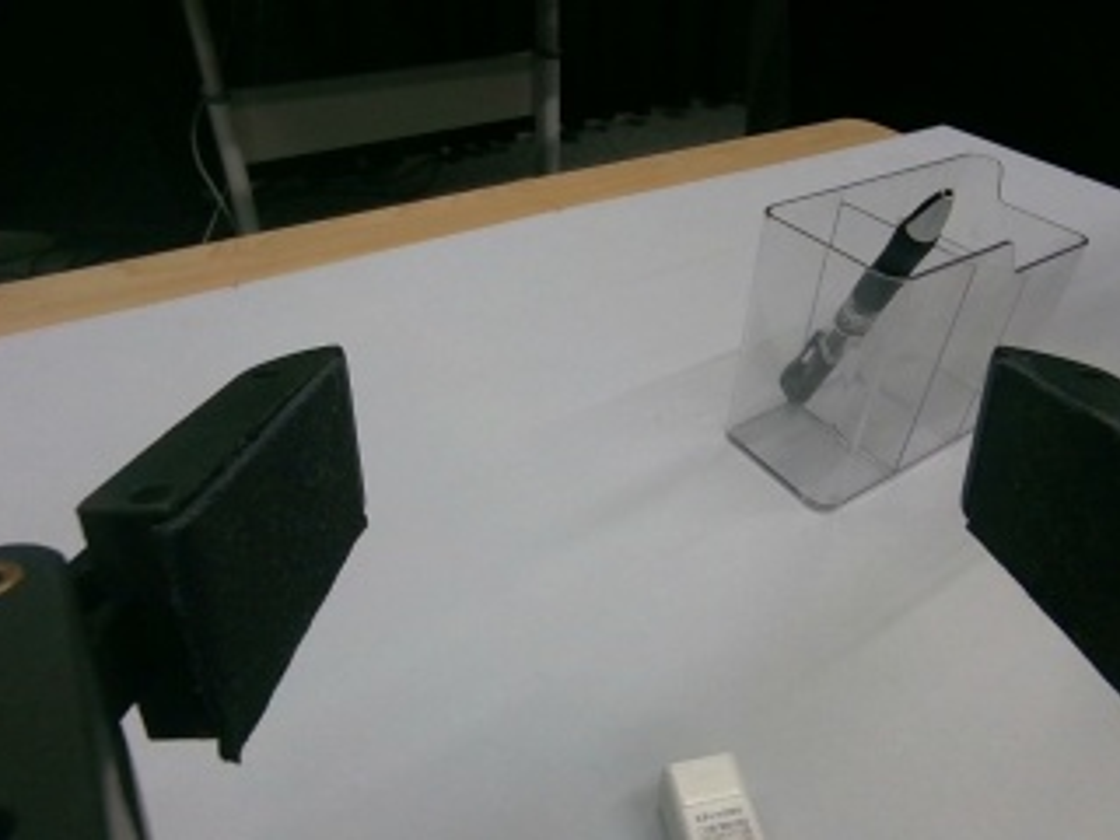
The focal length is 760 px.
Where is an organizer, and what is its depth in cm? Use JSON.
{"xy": [890, 411], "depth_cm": 27.4}
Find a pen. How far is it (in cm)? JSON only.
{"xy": [915, 236], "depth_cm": 21.6}
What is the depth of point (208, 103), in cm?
150.5
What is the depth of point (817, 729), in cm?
22.6
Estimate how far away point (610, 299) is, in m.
0.42
